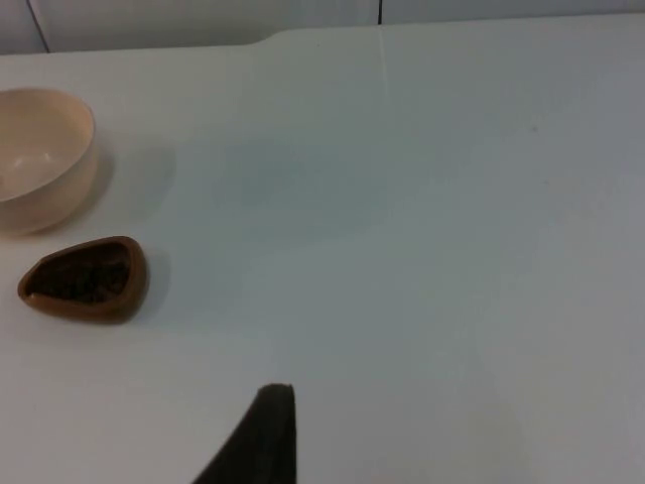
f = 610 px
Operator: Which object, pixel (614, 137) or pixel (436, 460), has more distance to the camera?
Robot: Farther: pixel (614, 137)
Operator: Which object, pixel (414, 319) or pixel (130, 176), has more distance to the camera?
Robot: Farther: pixel (130, 176)
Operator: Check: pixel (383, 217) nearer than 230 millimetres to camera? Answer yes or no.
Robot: No
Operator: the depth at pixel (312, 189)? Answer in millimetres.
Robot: Its depth is about 560 millimetres.
